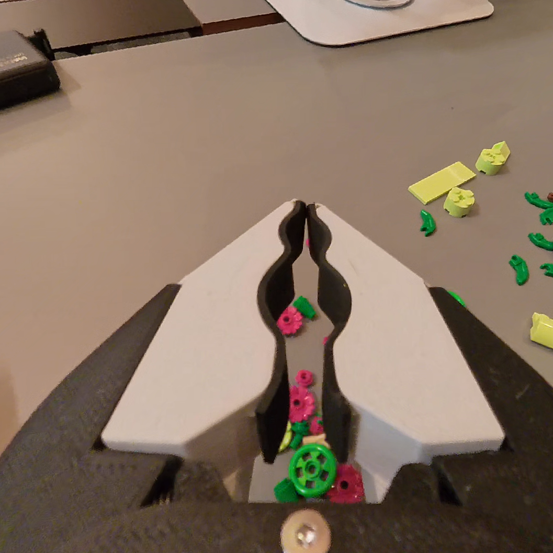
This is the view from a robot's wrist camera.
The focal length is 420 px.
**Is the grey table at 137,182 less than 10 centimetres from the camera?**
no

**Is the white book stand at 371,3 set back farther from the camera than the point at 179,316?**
yes

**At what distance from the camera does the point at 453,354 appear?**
7.8 centimetres

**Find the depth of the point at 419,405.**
7.0 centimetres

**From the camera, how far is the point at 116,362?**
8.1 centimetres

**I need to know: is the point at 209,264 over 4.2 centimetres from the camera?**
yes

